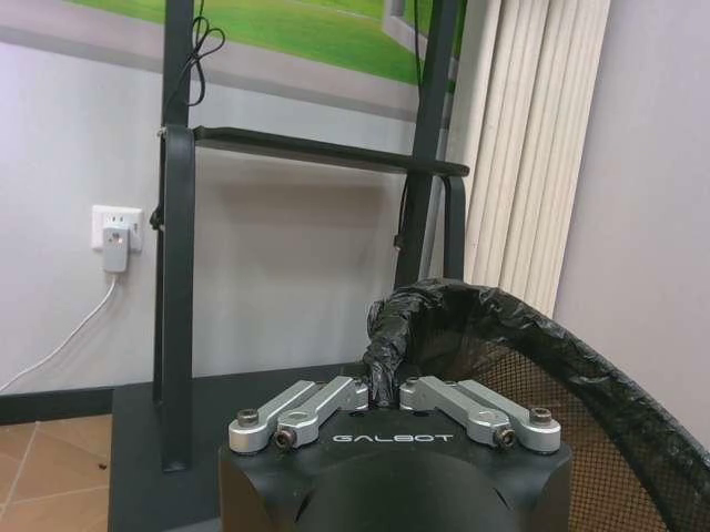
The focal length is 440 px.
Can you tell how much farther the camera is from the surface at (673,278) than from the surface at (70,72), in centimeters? Around 20.0 centimetres
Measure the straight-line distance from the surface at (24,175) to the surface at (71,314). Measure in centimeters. Around 26.6 centimetres
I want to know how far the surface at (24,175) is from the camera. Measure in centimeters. Around 76.2 centimetres
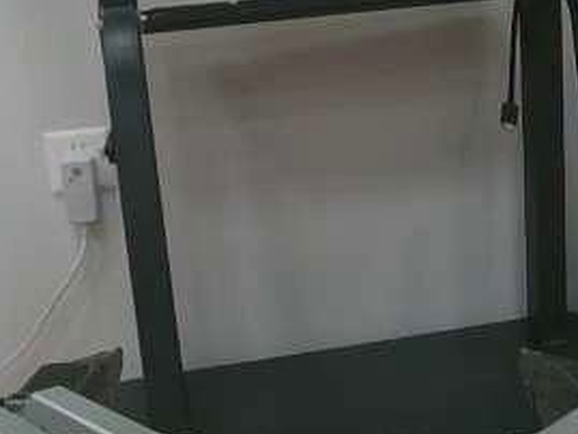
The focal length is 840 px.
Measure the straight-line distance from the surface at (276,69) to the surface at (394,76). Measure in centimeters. Around 16.4 centimetres
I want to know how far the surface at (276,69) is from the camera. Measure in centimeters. Around 112.9 centimetres
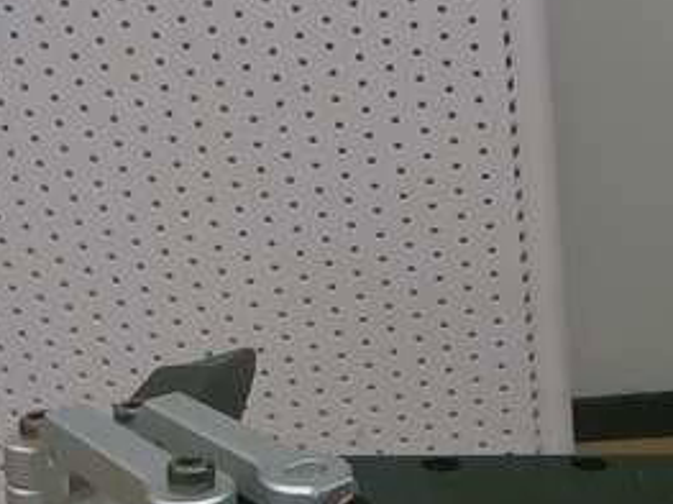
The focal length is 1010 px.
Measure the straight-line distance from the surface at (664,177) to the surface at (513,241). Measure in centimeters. Around 57.0 centimetres
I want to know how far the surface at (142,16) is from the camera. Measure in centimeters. Around 59.7 centimetres
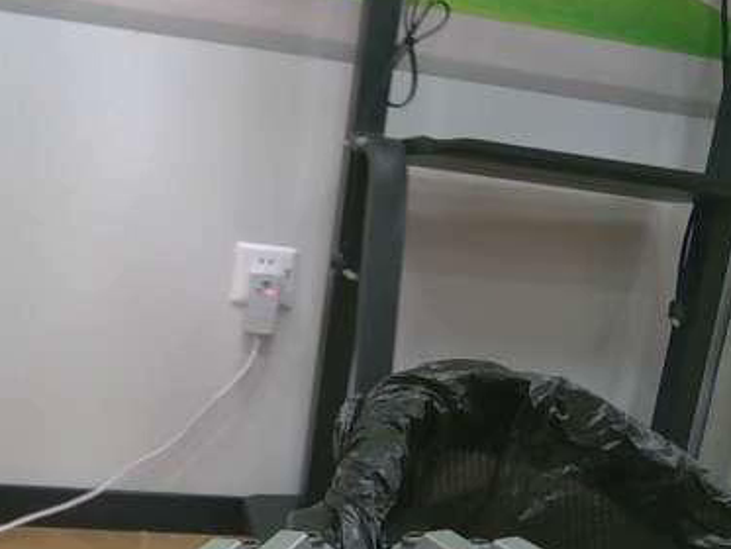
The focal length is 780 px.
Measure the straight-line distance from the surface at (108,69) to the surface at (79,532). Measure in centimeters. Around 63.3 centimetres
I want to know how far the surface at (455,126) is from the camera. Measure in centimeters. Around 110.8 centimetres
